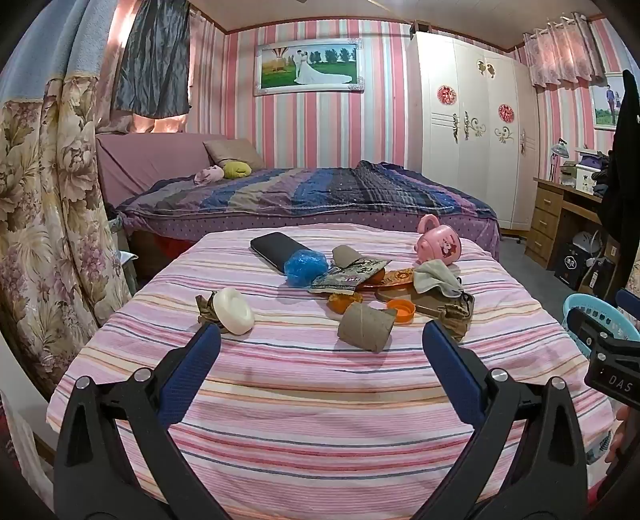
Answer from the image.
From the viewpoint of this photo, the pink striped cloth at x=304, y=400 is 19.8 centimeters away.
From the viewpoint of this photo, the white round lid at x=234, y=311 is 27.4 centimeters away.
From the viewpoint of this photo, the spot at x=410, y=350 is 25.2 centimeters away.
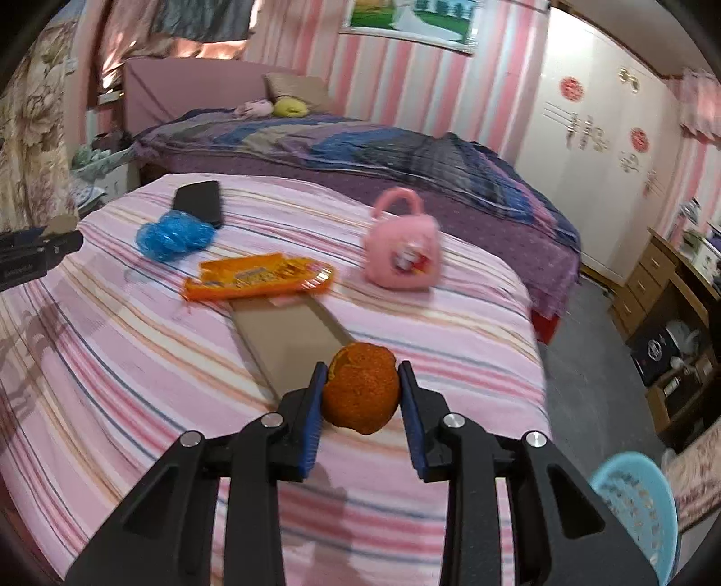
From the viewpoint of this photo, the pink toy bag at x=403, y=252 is 24.9 centimeters away.
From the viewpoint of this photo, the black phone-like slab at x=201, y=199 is 34.3 centimeters away.
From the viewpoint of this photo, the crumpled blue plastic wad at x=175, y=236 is 23.4 centimeters away.
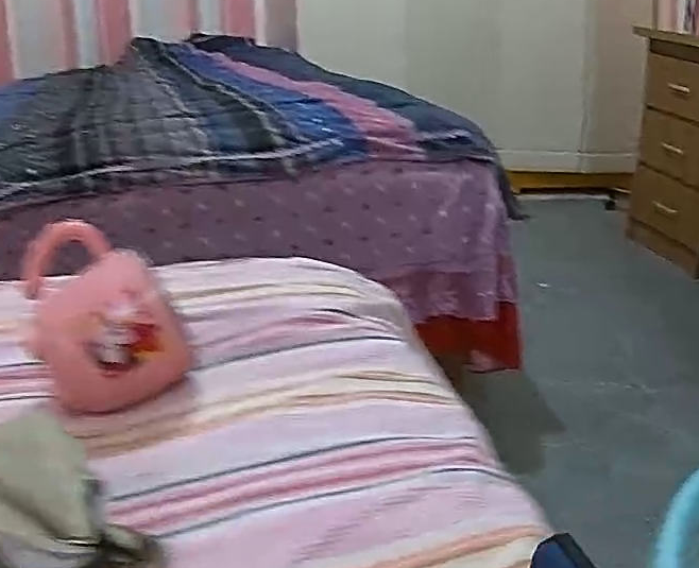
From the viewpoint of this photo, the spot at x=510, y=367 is 106.4 centimeters away.
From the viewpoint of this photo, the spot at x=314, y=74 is 161.6 centimeters away.
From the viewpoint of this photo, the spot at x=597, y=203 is 252.6 centimeters away.
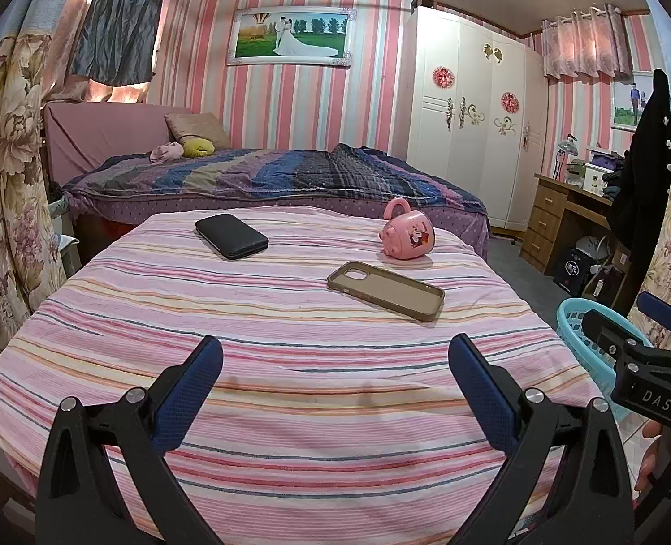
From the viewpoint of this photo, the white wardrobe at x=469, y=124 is 202.0 centimeters away.
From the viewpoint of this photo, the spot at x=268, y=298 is 31.8 centimeters away.
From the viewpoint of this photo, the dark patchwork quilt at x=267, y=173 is 106.3 centimeters away.
